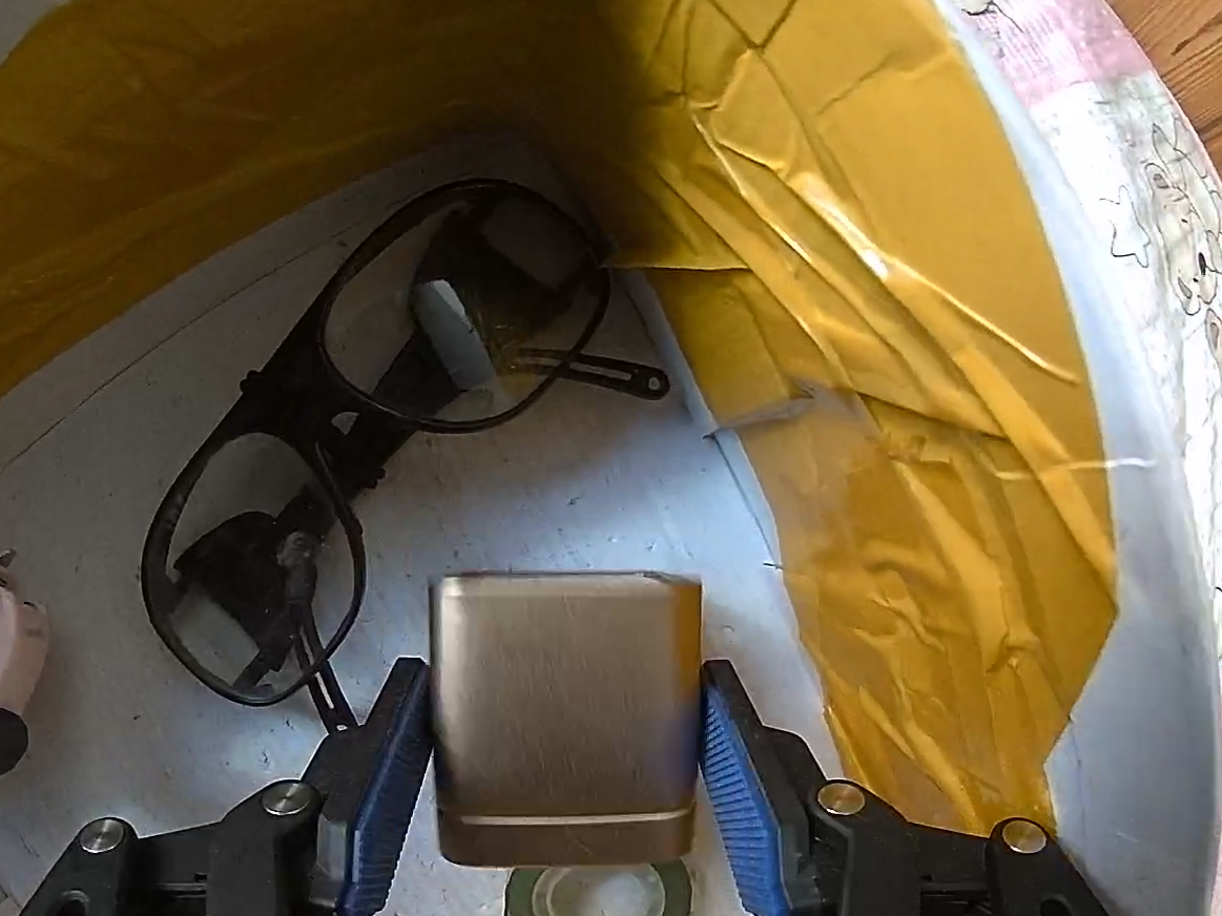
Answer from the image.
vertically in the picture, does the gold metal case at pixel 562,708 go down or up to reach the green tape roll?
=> Down
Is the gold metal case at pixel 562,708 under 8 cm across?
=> Yes
